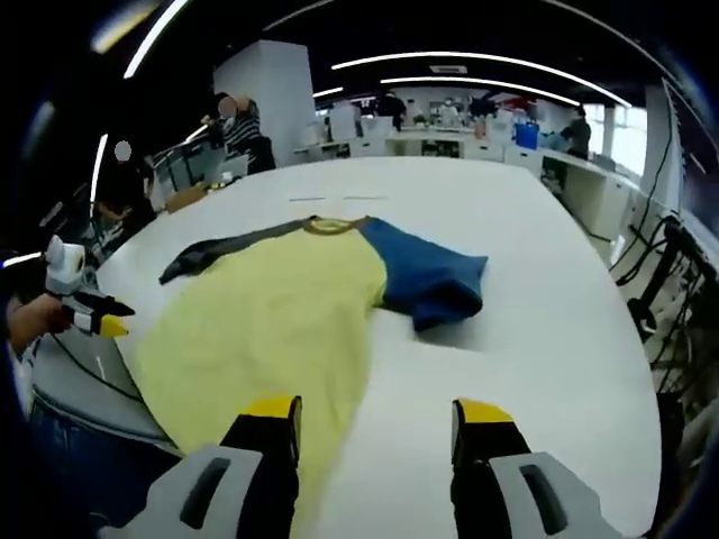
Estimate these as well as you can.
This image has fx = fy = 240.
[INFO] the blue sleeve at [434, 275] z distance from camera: 0.224 metres
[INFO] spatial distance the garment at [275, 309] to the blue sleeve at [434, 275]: 0.184 metres
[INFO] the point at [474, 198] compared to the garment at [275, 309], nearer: the garment at [275, 309]
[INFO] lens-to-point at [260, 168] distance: 1.524 metres
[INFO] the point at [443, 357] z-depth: 0.197 metres
